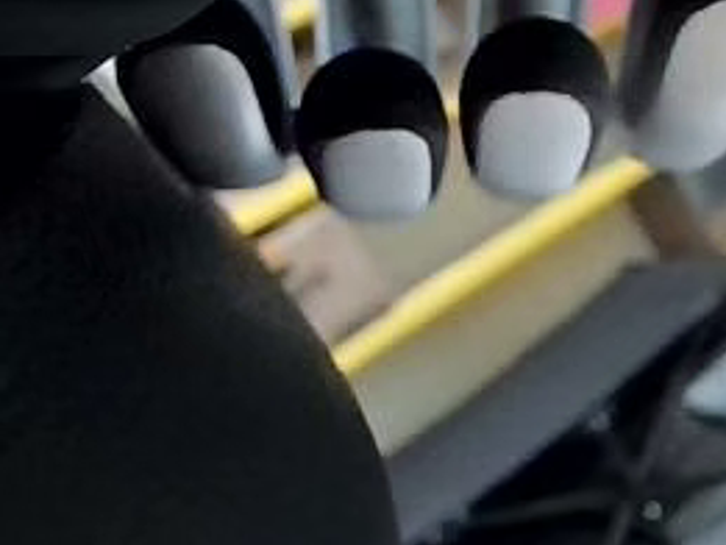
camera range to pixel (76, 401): 76 millimeters
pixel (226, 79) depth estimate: 102 millimeters
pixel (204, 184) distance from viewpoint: 111 millimeters
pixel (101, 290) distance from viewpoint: 83 millimeters
